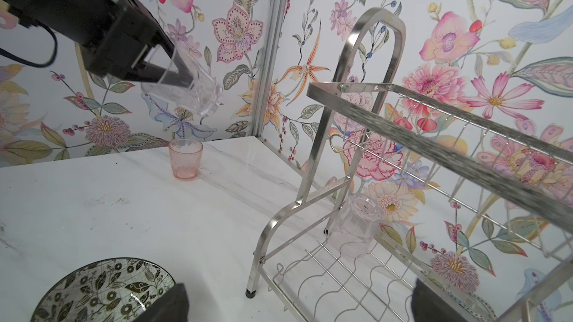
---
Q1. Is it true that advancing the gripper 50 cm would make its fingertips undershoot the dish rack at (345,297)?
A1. Nope

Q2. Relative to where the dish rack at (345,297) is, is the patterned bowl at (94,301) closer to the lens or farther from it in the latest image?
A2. closer

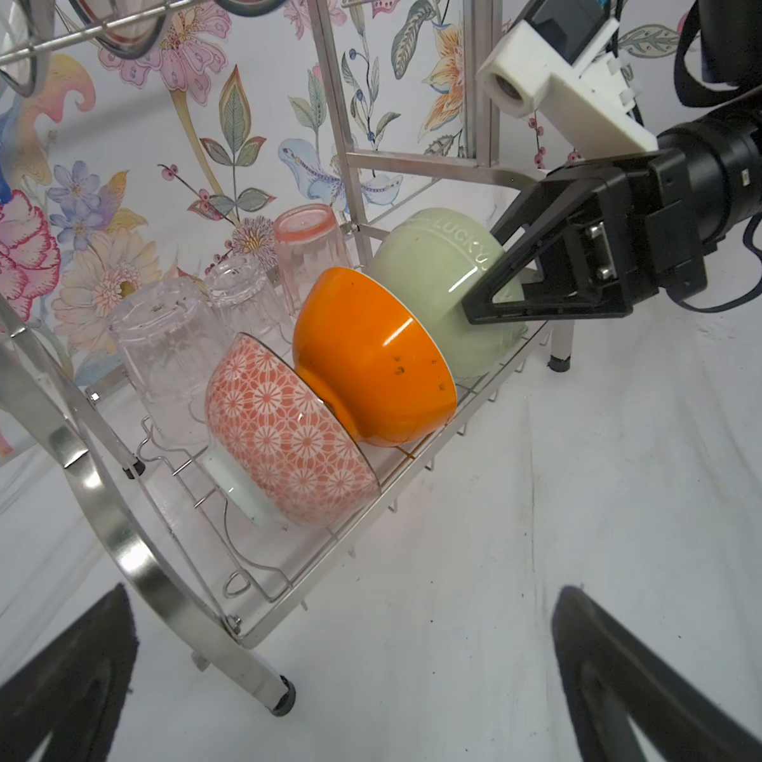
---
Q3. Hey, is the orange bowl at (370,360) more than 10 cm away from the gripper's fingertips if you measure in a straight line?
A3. Yep

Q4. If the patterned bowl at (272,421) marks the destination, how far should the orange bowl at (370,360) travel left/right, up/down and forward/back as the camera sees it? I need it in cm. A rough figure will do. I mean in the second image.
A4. left: 5, then down: 3, then back: 3

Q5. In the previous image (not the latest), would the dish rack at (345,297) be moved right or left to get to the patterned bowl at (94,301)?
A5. left

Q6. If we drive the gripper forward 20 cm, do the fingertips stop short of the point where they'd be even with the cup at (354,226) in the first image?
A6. Yep

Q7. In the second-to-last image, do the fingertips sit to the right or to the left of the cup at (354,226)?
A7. left

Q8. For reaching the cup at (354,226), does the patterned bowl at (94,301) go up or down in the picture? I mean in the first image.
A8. up

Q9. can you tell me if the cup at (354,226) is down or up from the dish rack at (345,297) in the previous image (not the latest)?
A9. up

